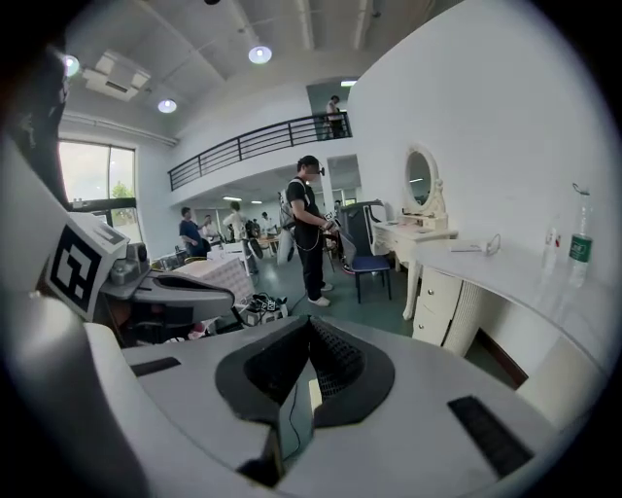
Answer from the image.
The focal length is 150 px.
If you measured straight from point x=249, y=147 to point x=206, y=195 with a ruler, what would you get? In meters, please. Approximately 2.154 m
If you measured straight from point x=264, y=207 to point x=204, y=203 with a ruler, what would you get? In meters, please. Approximately 2.267 m
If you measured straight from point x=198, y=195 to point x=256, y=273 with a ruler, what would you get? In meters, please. Approximately 3.257 m
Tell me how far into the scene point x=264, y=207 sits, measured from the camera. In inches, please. Approximately 217.8 in
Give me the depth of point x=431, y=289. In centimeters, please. Approximately 57.0 cm
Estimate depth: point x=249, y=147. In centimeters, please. Approximately 319.9 cm
